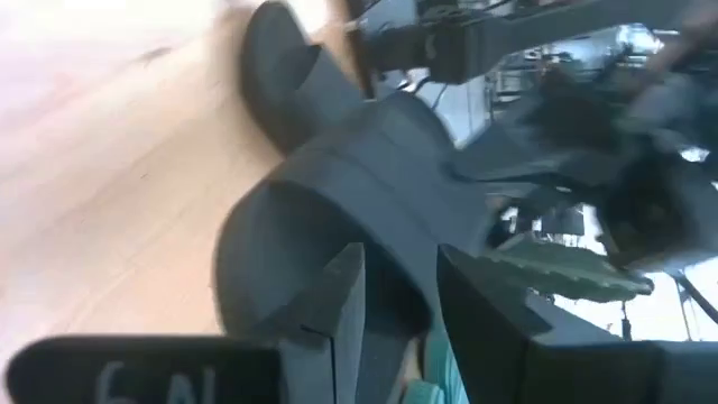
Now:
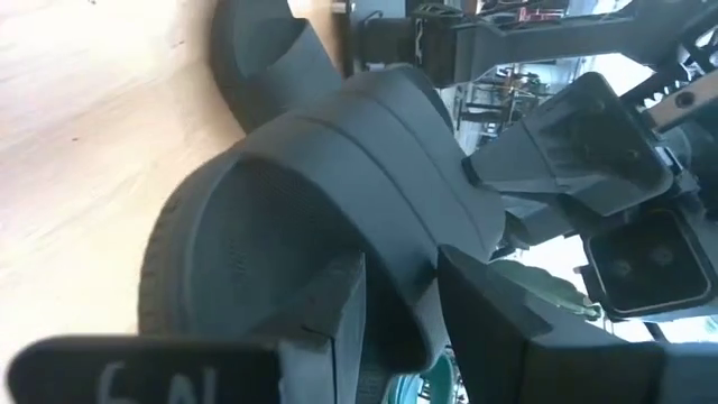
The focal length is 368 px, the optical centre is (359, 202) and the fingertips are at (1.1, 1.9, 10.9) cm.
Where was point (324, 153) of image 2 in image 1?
[335, 175]
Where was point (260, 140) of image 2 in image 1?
[286, 171]
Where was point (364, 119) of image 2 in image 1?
[364, 144]
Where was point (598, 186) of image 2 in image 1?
[578, 162]
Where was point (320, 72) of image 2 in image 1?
[340, 89]
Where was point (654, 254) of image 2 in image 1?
[650, 213]
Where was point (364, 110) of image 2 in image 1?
[364, 136]
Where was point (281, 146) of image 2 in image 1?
[302, 174]
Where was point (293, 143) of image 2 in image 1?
[311, 171]
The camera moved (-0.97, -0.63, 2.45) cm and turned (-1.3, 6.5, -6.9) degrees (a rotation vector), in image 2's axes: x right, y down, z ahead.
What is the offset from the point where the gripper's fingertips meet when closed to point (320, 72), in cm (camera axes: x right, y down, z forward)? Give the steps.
Same point in image 1: (340, 89)
Lens distortion: small
Without the rotation = (340, 89) rotated by (1.3, -6.5, 6.9) degrees = (312, 75)
Parallax in x = 312 - 320 = -8 px, too small to triangulate
Depth ≈ 29.9 cm
Right of the camera = (x - centre x) · depth / focal length = (320 - 359) · 29.9 / 368 = -3.2 cm
Down from the camera = (y - centre y) · depth / focal length = (72 - 202) · 29.9 / 368 = -10.6 cm
Offset = (right, down, depth) - fingertips = (-3.2, -10.6, 29.9) - (1.1, 1.9, 10.9) = (-4.3, -12.5, 19.0) cm
Between the fingers? no
